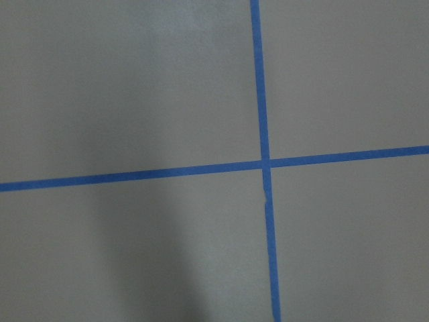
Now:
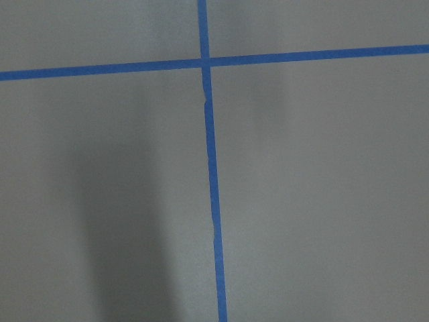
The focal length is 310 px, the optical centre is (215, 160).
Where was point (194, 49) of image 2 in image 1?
[255, 152]
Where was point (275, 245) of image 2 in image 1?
out of view
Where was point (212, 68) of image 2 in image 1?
[272, 169]
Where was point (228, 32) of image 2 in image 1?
[287, 134]
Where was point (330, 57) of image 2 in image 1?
[388, 156]
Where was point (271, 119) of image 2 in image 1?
[329, 218]
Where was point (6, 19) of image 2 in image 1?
[70, 126]
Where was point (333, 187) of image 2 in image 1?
[390, 281]
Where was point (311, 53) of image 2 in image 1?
[369, 153]
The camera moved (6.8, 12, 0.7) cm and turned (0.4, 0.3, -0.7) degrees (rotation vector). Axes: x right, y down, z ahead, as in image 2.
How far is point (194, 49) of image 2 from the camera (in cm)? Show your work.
In image 1: (255, 152)
Lens distortion: small
Corrected for the turn = (255, 152) rotated by (-0.4, -0.3, 0.7) degrees = (253, 155)
Disparity in y = 155 - 49 = 106 px
Pixels from centre = 155 - 160 = -5 px
Depth = (focal length * move down - pixels from centre * move ahead) / disparity = (310 * 12 - (-5) * 0.7) / 106 = (3720 - (-3.5)) / 106 = 3723.5 / 106 = 35.1 cm
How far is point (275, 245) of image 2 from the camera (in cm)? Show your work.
In image 1: out of view, so can't triangulate
Estimated depth ~ 36.9 cm
